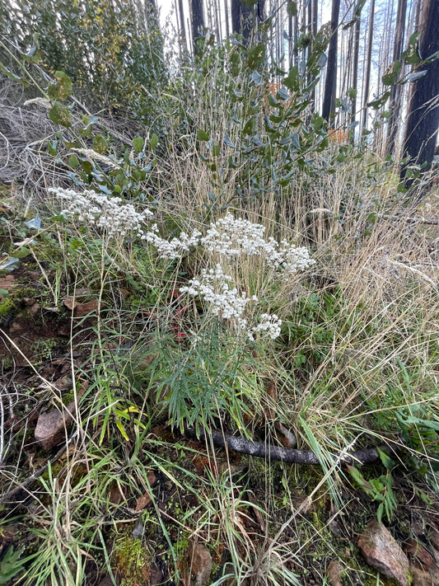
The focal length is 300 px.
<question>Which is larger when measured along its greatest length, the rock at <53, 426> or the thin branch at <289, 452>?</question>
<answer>The thin branch.</answer>
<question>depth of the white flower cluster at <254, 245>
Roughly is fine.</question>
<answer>About 0.53m.</answer>
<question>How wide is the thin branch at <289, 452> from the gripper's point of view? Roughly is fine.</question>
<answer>About 0.02m.</answer>
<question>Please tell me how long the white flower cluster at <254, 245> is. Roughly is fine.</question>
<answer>About 0.20m.</answer>
